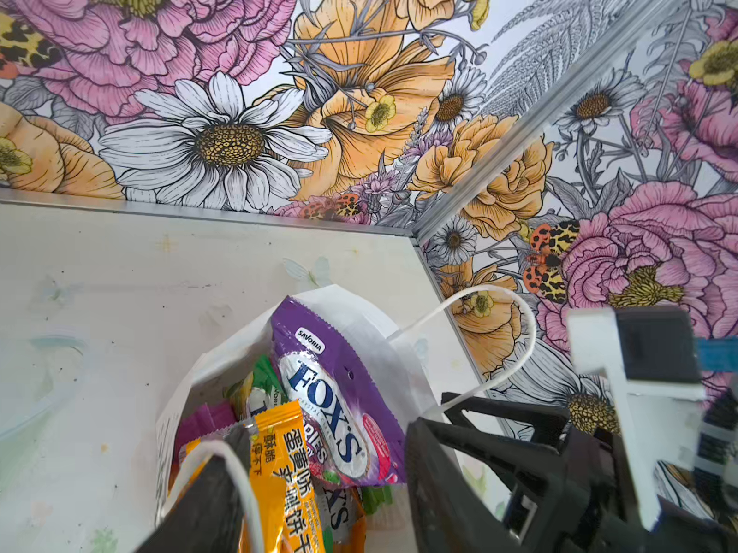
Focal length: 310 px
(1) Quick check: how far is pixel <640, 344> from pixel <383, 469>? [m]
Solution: roughly 0.157 metres
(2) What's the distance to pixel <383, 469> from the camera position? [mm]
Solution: roughly 212 millimetres
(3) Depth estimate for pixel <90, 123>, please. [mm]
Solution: roughly 357 millimetres
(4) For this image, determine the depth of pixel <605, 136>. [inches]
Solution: roughly 24.4 inches
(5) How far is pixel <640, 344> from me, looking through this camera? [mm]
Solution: roughly 173 millimetres
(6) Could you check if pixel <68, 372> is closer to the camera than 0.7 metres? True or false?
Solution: true
